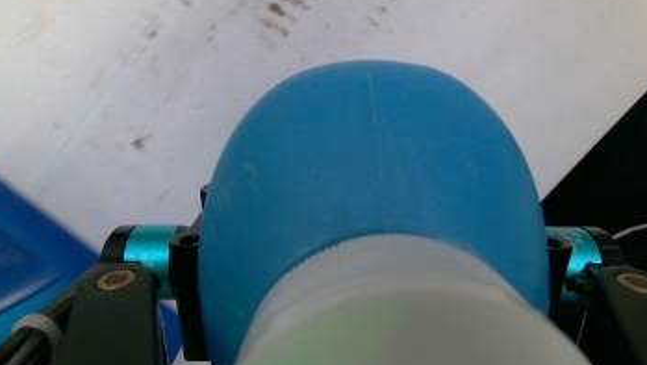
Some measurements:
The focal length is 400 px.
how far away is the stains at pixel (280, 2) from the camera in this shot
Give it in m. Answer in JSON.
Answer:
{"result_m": 0.277}
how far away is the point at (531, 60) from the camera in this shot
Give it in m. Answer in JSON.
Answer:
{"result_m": 0.289}
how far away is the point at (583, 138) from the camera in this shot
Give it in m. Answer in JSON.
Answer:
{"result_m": 0.300}
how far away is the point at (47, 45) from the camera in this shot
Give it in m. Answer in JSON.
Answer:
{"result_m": 0.274}
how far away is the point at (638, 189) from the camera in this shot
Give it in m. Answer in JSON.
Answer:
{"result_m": 0.391}
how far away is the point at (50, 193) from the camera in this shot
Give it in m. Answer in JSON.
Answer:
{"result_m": 0.290}
